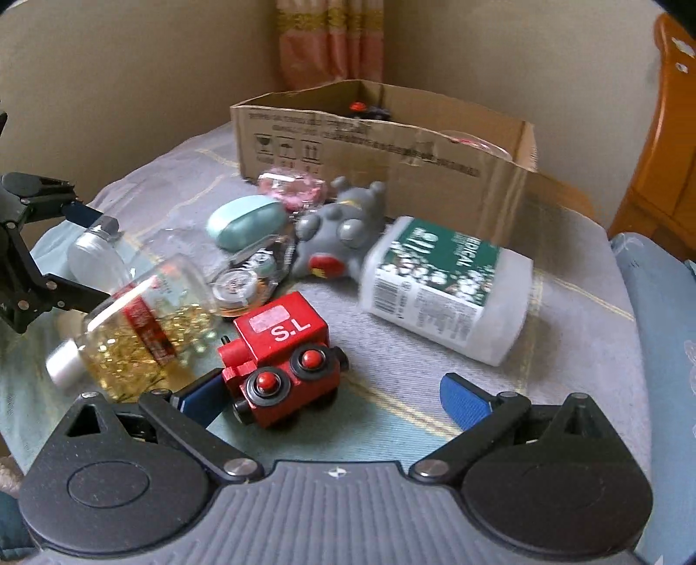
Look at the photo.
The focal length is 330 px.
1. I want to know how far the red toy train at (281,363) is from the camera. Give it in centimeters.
Approximately 12.8cm.
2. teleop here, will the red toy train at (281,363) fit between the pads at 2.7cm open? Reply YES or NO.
NO.
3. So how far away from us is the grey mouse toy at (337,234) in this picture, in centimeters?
The camera is 18.2cm from the grey mouse toy at (337,234).
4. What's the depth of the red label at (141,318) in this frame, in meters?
The red label at (141,318) sits about 0.126m away.
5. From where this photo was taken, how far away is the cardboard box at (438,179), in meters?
Approximately 0.203m.
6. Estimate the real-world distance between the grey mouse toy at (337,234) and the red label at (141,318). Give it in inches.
That's roughly 4.5in.
